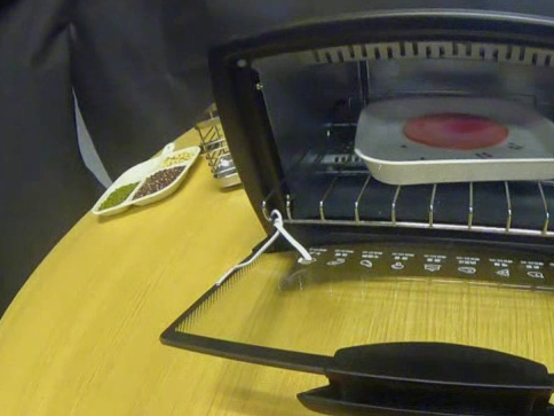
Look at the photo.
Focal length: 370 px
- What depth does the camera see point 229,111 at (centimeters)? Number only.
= 23.7
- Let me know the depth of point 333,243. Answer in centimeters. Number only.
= 27.3
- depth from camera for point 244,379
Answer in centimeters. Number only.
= 20.9
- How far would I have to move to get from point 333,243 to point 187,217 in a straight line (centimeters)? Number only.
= 21.0
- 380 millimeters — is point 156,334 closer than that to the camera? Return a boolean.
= true
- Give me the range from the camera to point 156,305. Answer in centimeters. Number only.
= 30.6
